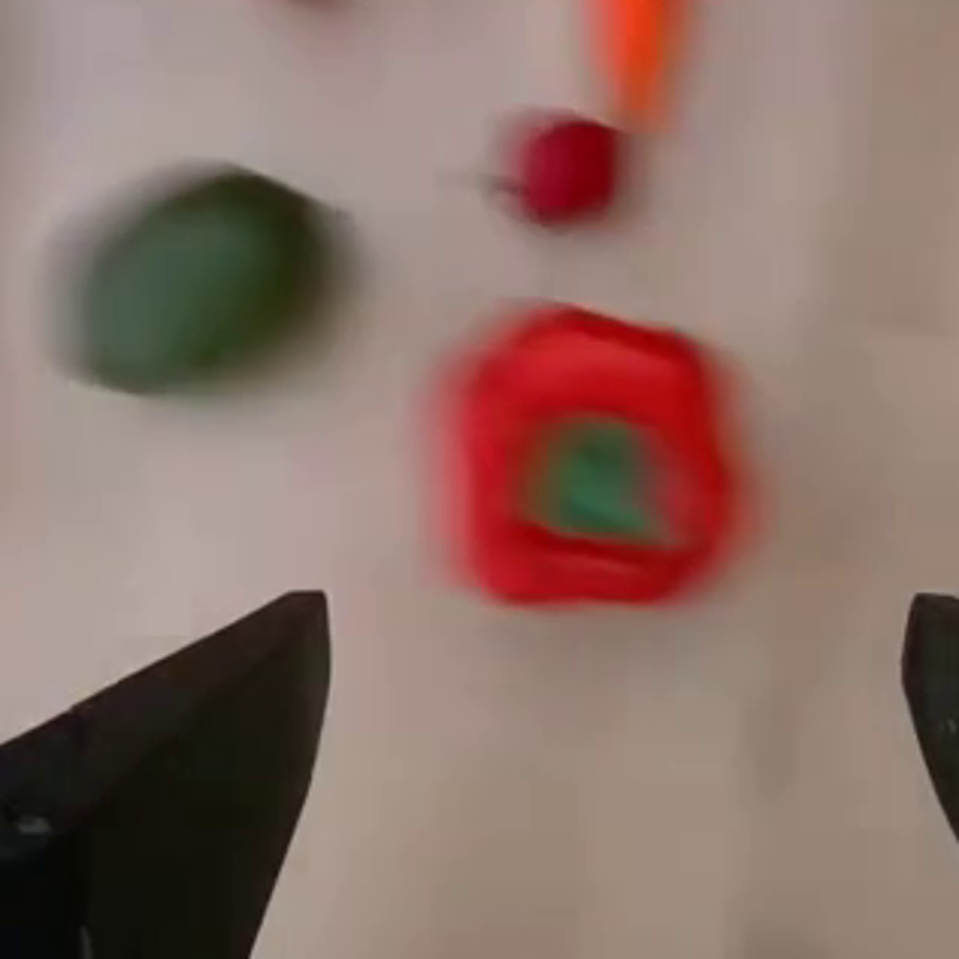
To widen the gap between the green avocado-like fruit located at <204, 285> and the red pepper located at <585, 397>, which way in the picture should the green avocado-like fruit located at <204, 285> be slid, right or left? left
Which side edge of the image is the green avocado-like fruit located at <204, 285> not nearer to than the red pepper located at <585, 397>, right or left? right
